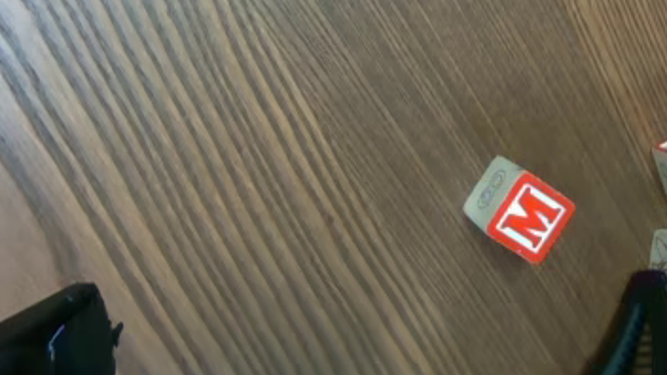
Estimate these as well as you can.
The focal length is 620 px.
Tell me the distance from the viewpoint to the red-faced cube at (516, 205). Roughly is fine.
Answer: 25 centimetres
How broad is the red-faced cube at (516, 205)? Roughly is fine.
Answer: 4 centimetres
